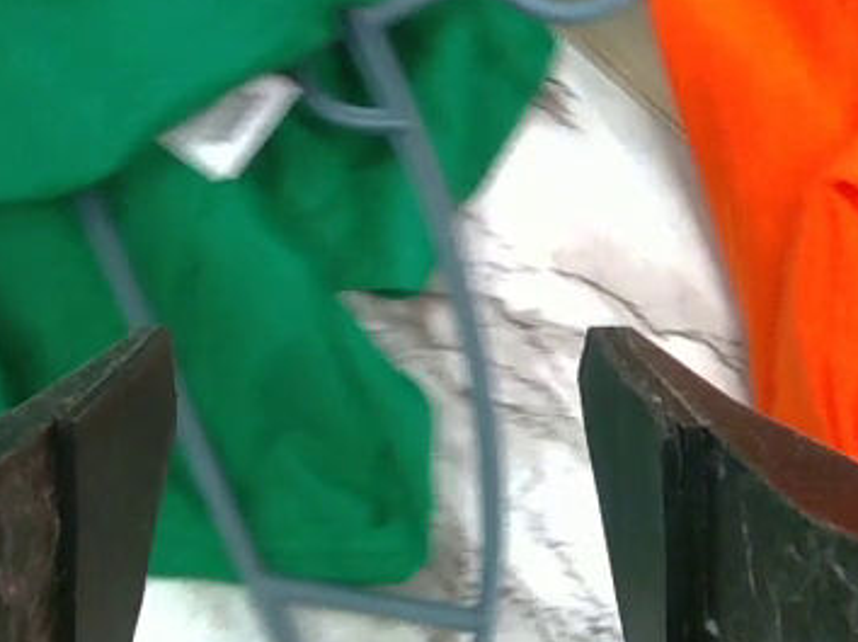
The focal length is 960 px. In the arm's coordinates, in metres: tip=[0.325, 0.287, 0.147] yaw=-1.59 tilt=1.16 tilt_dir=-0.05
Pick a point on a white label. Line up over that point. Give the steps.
White label: pixel (216, 139)
Going straight down, the gripper lands at: (370, 406)
Offset right in the picture ≈ -0.040 m
Offset up in the picture ≈ 0.067 m
Picture right, in the arm's axes = (cos(yaw), sin(yaw)) = (cos(-1.59), sin(-1.59)) = (-0.019, -1.000)
Picture up, in the arm's axes = (-sin(yaw), cos(yaw)) = (1.000, -0.019)
Move = offset right · picture right + offset up · picture up = -0.040 · (-0.019, -1.000) + 0.067 · (1.000, -0.019) = (0.068, 0.039) m
New position = tip + move = (0.325, 0.287) + (0.068, 0.039) = (0.393, 0.326) m
Length of the move = √(0.068² + 0.039²) = 0.078 m
Lined up to begin with (within 0.02 m)? 0.078 ≥ 0.02, so no
